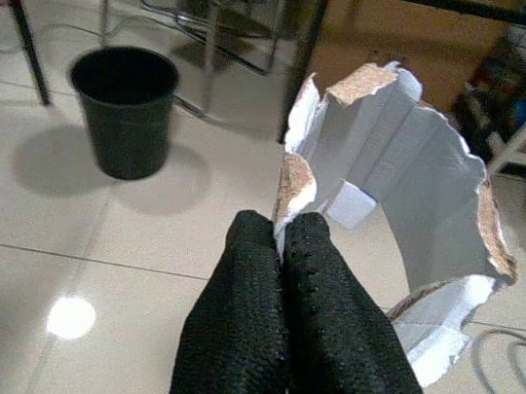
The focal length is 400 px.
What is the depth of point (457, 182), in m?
0.128
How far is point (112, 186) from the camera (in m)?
0.985
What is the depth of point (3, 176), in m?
0.951
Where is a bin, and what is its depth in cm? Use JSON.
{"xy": [127, 110], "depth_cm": 82.3}
